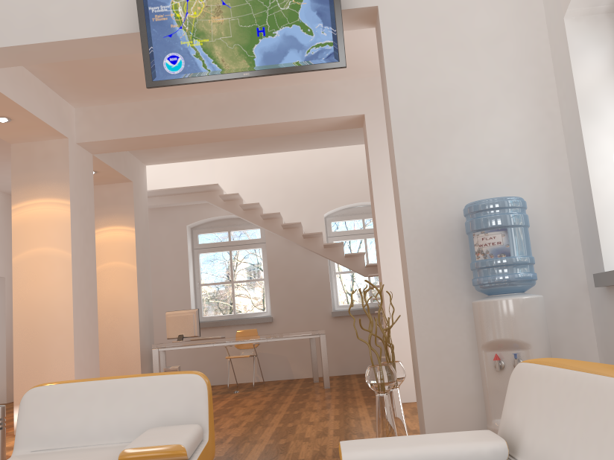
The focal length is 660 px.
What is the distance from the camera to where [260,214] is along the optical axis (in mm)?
9801

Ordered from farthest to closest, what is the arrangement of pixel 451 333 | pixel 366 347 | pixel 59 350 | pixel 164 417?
1. pixel 366 347
2. pixel 59 350
3. pixel 451 333
4. pixel 164 417

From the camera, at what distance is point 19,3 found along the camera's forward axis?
186 inches

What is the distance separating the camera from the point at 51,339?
21.8ft

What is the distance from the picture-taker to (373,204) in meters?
6.94

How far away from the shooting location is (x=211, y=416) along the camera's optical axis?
10.6 ft

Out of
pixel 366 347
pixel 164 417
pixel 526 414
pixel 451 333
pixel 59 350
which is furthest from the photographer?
pixel 366 347

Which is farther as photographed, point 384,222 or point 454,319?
point 384,222

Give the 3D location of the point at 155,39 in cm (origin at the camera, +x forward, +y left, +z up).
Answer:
(449, 104, 132)

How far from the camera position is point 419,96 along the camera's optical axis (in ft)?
14.7

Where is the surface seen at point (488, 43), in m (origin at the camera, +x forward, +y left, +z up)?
(4.52, -1.24, 1.28)

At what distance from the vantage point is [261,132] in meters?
7.36

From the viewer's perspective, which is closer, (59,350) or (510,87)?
(510,87)

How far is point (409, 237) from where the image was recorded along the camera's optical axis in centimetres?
436

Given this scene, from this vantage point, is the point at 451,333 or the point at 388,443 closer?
the point at 388,443

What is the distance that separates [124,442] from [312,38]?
2.82 m

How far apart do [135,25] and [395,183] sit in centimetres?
216

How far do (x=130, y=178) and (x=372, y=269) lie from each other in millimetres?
3801

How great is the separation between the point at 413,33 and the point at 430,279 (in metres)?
1.70

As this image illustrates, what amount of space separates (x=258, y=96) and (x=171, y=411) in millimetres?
4578

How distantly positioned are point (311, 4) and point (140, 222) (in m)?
5.63

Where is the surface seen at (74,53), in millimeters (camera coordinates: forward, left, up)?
(4910, 1750, 1329)

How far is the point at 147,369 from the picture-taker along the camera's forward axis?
9.09m
